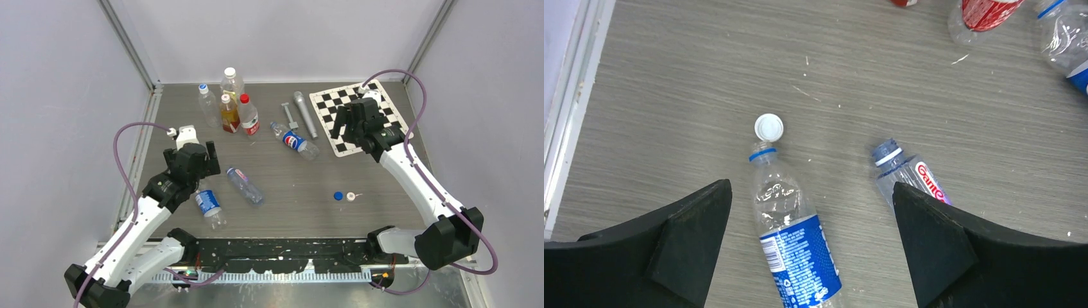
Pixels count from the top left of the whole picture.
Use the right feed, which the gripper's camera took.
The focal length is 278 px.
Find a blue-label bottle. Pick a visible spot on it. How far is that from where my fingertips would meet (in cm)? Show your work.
Where the fingertips would meet: at (809, 189), depth ≈ 14.9 cm
Blue-label bottle: at (797, 250), depth ≈ 26.1 cm
Forward = object depth - fingertip depth = 26.1 - 14.9 = 11.2 cm
Right of the fingertips ≈ -1.4 cm
Down from the fingertips ≈ 7.2 cm
Distance = √(forward² + right² + down²) = √(11.2² + (-1.4)² + 7.2²) = 13.4 cm
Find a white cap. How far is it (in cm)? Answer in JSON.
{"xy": [769, 127], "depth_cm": 31.6}
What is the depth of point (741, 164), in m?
0.320
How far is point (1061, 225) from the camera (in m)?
0.321
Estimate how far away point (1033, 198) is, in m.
0.323
